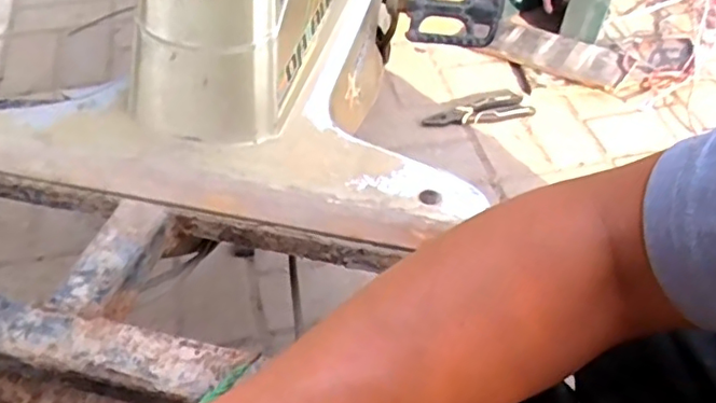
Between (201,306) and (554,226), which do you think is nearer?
(554,226)

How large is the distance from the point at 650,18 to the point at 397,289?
4.014ft

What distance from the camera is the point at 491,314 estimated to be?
264 millimetres

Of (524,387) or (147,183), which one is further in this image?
(147,183)

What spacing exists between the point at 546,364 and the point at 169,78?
0.393 m

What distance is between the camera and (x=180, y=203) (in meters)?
0.490

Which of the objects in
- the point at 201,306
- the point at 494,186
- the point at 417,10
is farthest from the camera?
the point at 494,186

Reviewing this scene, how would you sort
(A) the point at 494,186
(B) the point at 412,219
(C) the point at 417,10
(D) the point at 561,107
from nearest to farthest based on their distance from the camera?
(B) the point at 412,219
(C) the point at 417,10
(A) the point at 494,186
(D) the point at 561,107

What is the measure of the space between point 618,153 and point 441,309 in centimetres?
85.9

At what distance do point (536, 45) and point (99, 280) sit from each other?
0.923m

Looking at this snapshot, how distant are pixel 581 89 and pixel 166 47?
0.789m

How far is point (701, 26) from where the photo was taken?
1214 mm

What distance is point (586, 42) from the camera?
1.168m

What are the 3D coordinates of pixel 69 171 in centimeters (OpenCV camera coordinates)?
(-23.3, -2.4, 51.3)

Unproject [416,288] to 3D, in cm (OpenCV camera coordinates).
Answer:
(2.5, 3.7, 27.3)

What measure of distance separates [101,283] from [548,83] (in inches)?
34.27

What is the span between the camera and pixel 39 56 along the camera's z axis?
3.876ft

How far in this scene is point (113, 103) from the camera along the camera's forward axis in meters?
0.569

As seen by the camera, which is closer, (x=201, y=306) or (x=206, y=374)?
(x=206, y=374)

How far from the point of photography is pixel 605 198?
0.925 ft

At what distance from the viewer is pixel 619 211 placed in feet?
0.893

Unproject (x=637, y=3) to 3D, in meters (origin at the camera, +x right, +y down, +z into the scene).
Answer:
(0.574, -0.406, 1.282)

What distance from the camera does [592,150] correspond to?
3.355 feet
